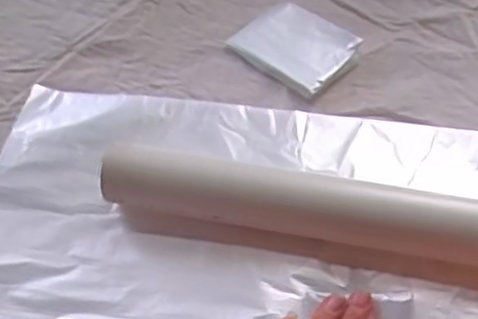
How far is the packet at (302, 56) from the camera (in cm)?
47.3
